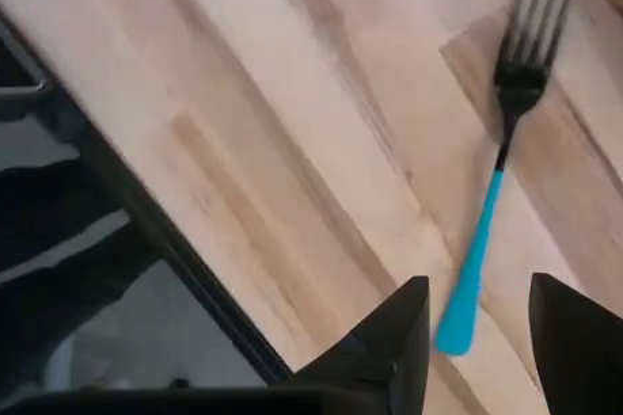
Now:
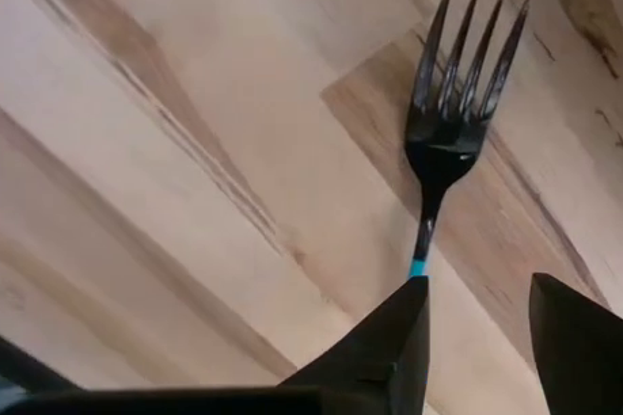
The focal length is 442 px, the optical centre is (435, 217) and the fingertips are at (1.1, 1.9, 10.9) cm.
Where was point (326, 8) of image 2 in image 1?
out of view
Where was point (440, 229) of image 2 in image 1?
[513, 155]
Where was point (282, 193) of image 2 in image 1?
[405, 123]
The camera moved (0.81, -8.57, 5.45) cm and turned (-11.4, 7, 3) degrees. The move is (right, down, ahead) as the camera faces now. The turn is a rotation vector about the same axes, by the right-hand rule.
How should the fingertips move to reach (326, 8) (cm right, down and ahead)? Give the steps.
In image 1: out of view, so can't triangulate
Estimated depth ≈ 13.2 cm
Right of the camera = (x - centre x) × depth / focal length = (326 - 435) × 13.2 / 442 = -3.3 cm
Down from the camera = (y - centre y) × depth / focal length = (8 - 217) × 13.2 / 442 = -6.2 cm
Offset = (right, down, depth) - fingertips = (-3.3, -6.2, 13.2) - (1.1, 1.9, 10.9) = (-4.4, -8.1, 2.3) cm
Between the fingers? no
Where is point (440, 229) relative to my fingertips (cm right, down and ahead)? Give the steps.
In image 1: (513, 155)
Lens distortion: small
With the camera's turn undone = (513, 155) rotated by (11.4, -7, -3) degrees = (455, 60)
Disparity in y = 60 - 229 = -169 px
Pixels from centre = 60 - 217 = -157 px
Depth = (focal length × move down - pixels from centre × move ahead) / disparity = (442 × (-8.57) - (-157) × 5.45) / (-169) = (-3787.94 - (-855.65)) / (-169) = -2932.29 / (-169) = 17.4 cm
Right of the camera = (x - centre x) × depth / focal length = (440 - 435) × 17.4 / 442 = 0.2 cm
Down from the camera = (y - centre y) × depth / focal length = (229 - 217) × 17.4 / 442 = 0.5 cm
Offset = (right, down, depth) - fingertips = (0.2, 0.5, 17.4) - (1.1, 1.9, 10.9) = (-0.9, -1.4, 6.5) cm
Between the fingers? no
